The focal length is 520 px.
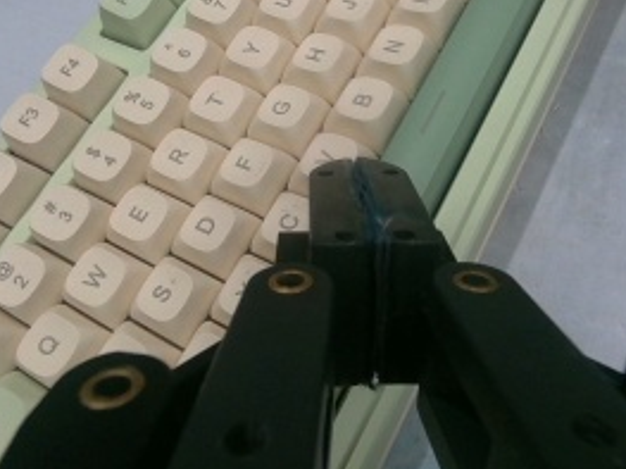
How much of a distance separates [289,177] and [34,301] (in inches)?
2.76

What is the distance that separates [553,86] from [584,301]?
60mm

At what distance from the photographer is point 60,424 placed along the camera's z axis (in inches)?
2.25

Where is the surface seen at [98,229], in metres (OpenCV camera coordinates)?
(-0.056, -0.001, 0.136)

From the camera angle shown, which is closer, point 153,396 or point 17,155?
point 153,396

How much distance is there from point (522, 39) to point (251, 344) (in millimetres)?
122

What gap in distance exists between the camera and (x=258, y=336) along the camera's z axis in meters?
0.07

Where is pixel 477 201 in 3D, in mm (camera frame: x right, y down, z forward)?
(40, -8, 125)

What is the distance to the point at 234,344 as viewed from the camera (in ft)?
0.21

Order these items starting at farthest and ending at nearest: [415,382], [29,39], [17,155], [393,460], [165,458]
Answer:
1. [29,39]
2. [17,155]
3. [393,460]
4. [415,382]
5. [165,458]

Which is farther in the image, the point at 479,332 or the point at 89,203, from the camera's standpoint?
the point at 89,203

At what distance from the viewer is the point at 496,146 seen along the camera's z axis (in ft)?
0.42

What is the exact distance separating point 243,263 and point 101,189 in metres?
0.05

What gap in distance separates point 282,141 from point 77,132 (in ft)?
0.20

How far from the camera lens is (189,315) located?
121 millimetres

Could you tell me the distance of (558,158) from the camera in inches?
5.71

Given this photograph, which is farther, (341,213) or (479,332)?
(341,213)

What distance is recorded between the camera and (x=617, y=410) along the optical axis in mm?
54

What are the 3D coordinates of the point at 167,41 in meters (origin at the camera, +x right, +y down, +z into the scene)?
(-0.042, -0.056, 0.151)

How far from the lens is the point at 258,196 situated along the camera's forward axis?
0.13 metres

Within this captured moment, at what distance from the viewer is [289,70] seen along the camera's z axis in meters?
0.14

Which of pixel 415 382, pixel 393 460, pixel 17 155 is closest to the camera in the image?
pixel 415 382
